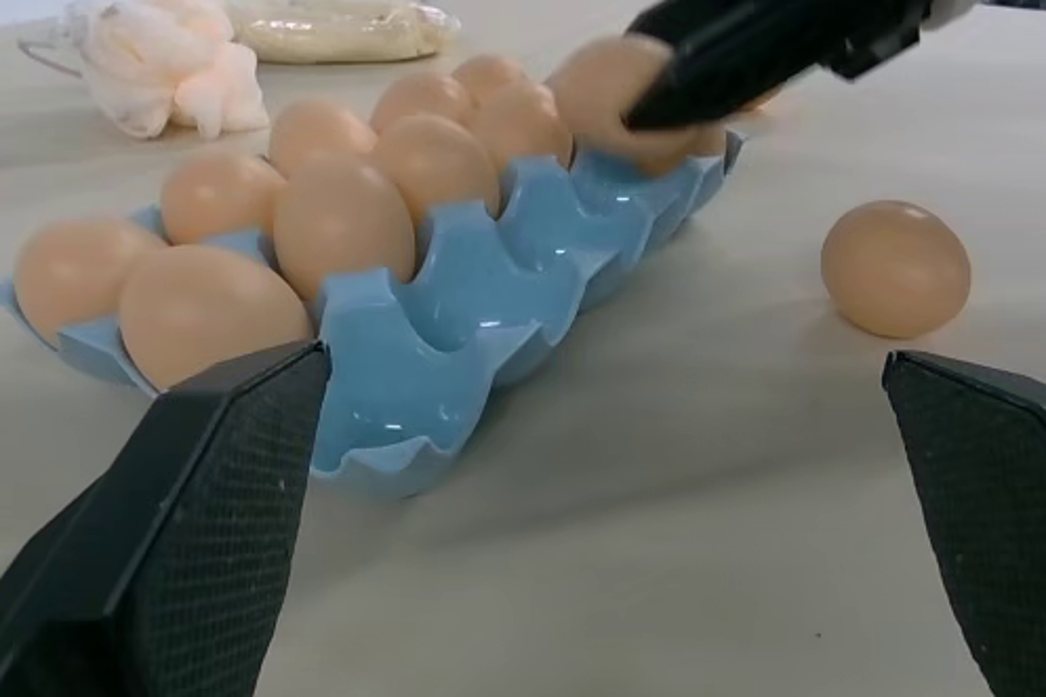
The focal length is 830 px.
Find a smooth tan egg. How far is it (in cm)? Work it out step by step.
Pixel: (895, 266)
Edge pixels: (821, 269), (969, 269)
Size in the image = 969 - 821 = 148 px
Physical size ≈ 4.1 cm
Distance from the camera = focal length * physical size / size in the image = 830 * 4.1 / 148 = 23.0 cm
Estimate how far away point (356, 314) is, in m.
0.20
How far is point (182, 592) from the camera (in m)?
0.06
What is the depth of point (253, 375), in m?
0.08
